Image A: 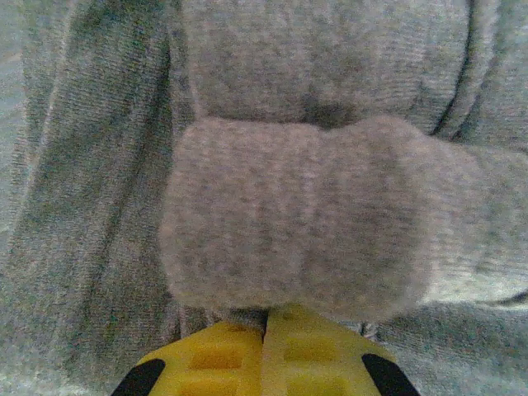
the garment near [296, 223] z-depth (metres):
0.064
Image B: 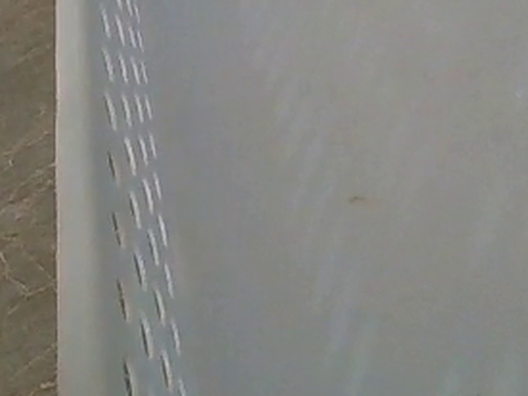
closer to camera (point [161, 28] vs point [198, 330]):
point [198, 330]
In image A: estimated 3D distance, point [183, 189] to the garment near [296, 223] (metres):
0.024
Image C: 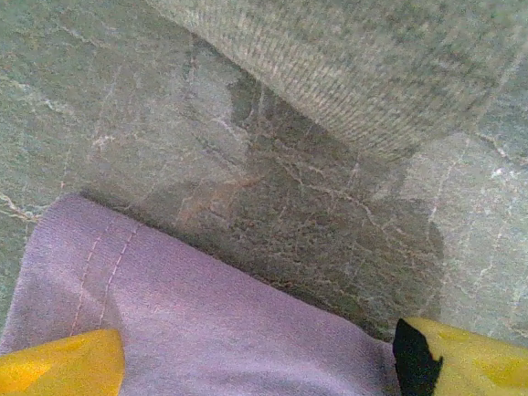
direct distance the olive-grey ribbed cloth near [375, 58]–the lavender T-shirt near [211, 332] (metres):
0.074
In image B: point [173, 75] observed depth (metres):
0.259
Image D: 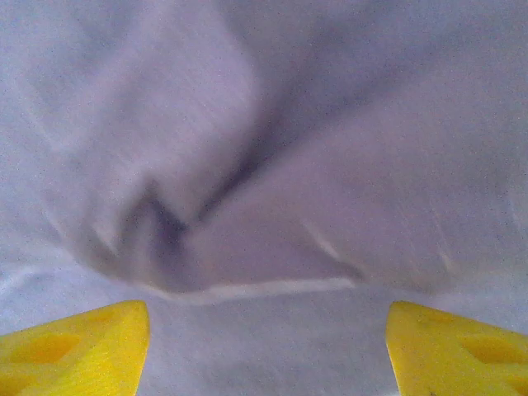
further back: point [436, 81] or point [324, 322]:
point [324, 322]
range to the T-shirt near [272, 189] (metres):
0.098
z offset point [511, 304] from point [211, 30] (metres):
0.021
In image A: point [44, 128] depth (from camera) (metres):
0.084
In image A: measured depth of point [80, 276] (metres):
0.091
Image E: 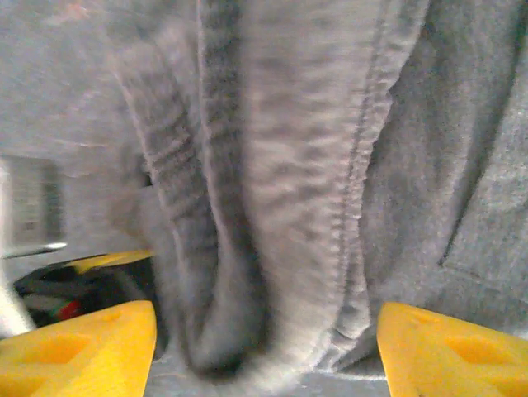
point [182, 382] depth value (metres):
0.276
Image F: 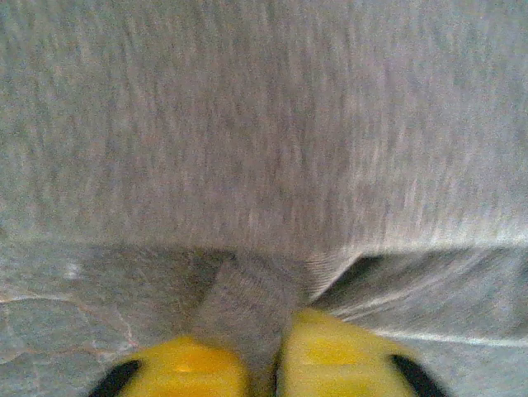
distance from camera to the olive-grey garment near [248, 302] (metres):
0.085
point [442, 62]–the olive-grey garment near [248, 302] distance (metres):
0.078
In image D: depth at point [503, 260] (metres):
0.102
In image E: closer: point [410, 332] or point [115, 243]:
point [410, 332]
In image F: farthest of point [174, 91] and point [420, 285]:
point [420, 285]
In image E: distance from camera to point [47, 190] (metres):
0.143
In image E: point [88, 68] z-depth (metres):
0.209
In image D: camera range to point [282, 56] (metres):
0.087
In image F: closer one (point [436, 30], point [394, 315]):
point [436, 30]
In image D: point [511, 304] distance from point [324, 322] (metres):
0.062
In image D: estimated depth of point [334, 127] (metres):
0.092
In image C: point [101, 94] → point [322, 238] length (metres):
0.067
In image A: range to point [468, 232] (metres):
0.064
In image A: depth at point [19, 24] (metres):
0.079
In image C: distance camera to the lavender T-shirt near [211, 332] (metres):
0.090
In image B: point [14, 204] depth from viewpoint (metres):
0.234
